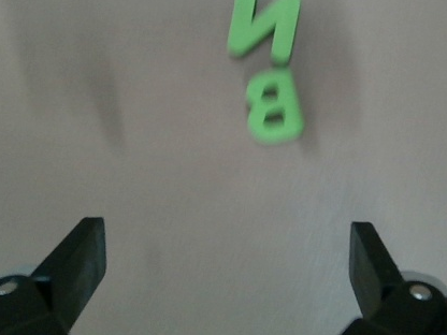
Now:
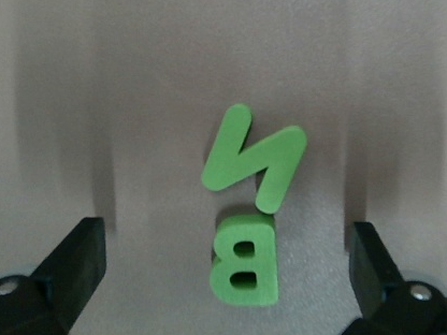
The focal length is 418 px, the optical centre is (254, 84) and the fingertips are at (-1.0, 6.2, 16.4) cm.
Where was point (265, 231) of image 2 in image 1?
[284, 74]
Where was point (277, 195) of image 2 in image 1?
[287, 43]
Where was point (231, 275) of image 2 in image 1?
[264, 118]
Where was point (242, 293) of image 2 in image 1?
[275, 132]
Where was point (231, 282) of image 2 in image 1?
[265, 125]
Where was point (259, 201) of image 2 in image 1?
[274, 50]
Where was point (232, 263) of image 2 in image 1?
[263, 107]
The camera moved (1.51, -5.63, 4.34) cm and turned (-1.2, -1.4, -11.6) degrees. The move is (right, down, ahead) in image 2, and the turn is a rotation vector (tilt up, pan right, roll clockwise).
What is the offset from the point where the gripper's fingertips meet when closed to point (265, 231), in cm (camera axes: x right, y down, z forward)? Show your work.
In image 1: (284, 74)
Lens distortion: small
Corrected for the turn = (284, 74) rotated by (1.2, 1.4, 11.6) degrees = (297, 73)
Parallax in y = 73 - 231 = -158 px
Pixels from centre = 73 - 84 = -11 px
Depth = (focal length × move down - pixels from centre × move ahead) / parallax = (418 × (-5.63) - (-11) × 4.34) / (-158) = (-2353.34 - (-47.74)) / (-158) = -2305.6 / (-158) = 14.6 cm
Right of the camera = (x - centre x) × depth / focal length = (265 - 254) × 14.6 / 418 = 0.4 cm
Down from the camera = (y - centre y) × depth / focal length = (231 - 84) × 14.6 / 418 = 5.1 cm
From the fingertips = (right, down, depth) - fingertips = (0.4, 5.1, 14.6) - (-1.0, 6.2, 16.4) = (1.4, -1.1, -1.8) cm
Between the fingers? maybe
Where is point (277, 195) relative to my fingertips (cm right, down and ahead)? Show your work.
In image 1: (287, 43)
Lens distortion: small
Corrected for the turn = (287, 43) rotated by (1.2, 1.4, 11.6) degrees = (306, 43)
Parallax in y = 43 - 195 = -152 px
Pixels from centre = 43 - 84 = -41 px
Depth = (focal length × move down - pixels from centre × move ahead) / parallax = (418 × (-5.63) - (-41) × 4.34) / (-152) = (-2353.34 - (-177.94)) / (-152) = -2175.4 / (-152) = 14.3 cm
Right of the camera = (x - centre x) × depth / focal length = (277 - 254) × 14.3 / 418 = 0.8 cm
Down from the camera = (y - centre y) × depth / focal length = (195 - 84) × 14.3 / 418 = 3.8 cm
From the fingertips = (right, down, depth) - fingertips = (0.8, 3.8, 14.3) - (-1.0, 6.2, 16.4) = (1.8, -2.4, -2.1) cm
Between the fingers? no
